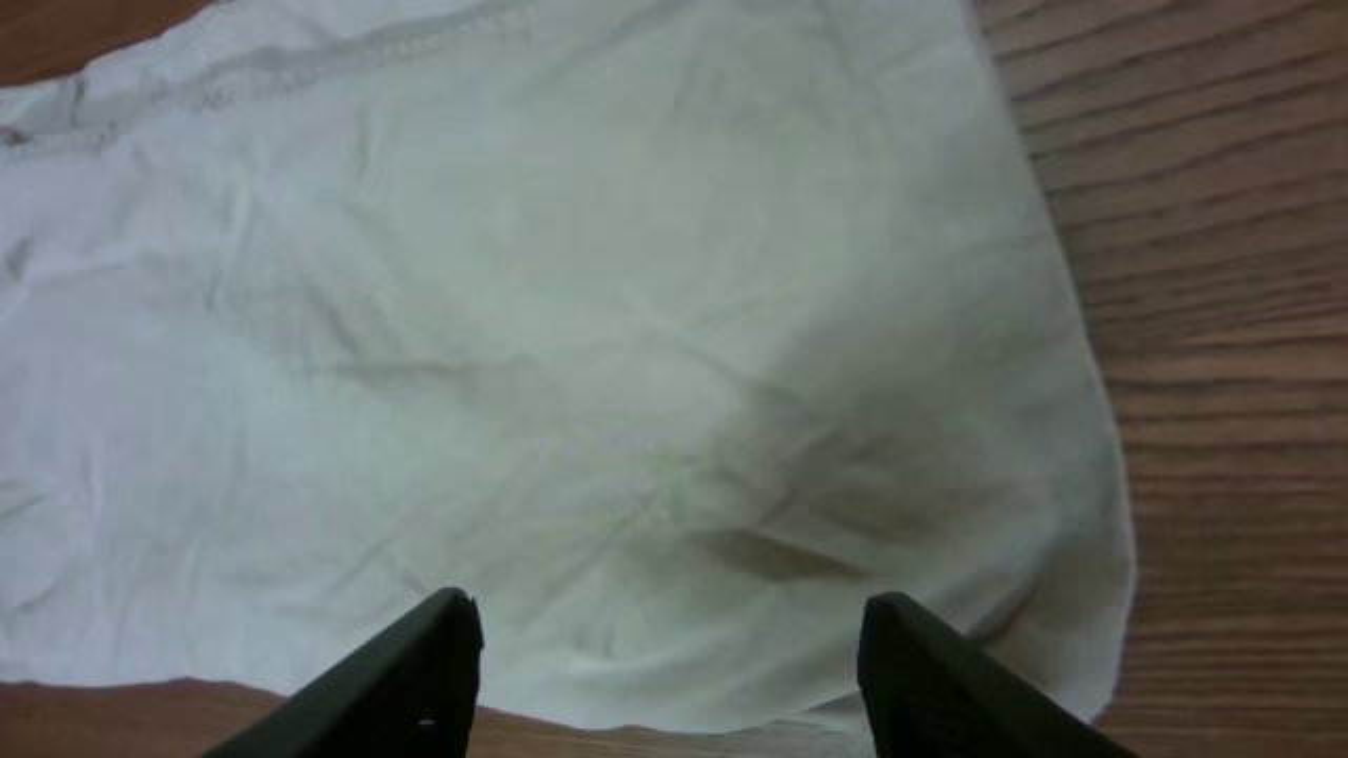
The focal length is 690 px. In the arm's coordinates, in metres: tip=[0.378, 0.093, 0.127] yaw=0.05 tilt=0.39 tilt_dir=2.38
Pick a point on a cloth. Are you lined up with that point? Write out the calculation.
Cloth: at (540, 304)
Where the gripper would land: (783, 424)
Error right in the image ≈ -0.087 m
Error up in the image ≈ 0.037 m
Image right, in the arm's axes = (cos(yaw), sin(yaw)) = (cos(0.05), sin(0.05)) = (0.999, 0.050)
Image up, in the arm's axes = (-sin(yaw), cos(yaw)) = (-0.050, 0.999)
Move = error right · image right + error up · image up = -0.087 · (0.999, 0.050) + 0.037 · (-0.050, 0.999) = (-0.089, 0.033) m
New position = tip + move = (0.378, 0.093) + (-0.089, 0.033) = (0.289, 0.126) m
Length of the move = √((-0.089)² + 0.033²) = 0.095 m
Lined up (within 0.02 m)? 0.095 ≥ 0.02, so no
